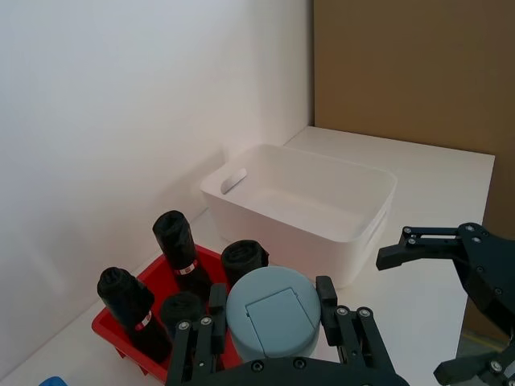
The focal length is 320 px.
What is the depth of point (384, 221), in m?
0.550
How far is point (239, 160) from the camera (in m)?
0.646
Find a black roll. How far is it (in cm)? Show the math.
Pixel: (244, 256)
Edge pixels: (224, 269), (261, 247)
Apparent size = √((261 - 224)² + (269 - 247)²) = 43 px
Physical size ≈ 4.7 cm
Distance from the camera = focal length × physical size / apparent size = 320 × 4.7 / 43 = 35.0 cm
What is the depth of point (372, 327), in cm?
15.3
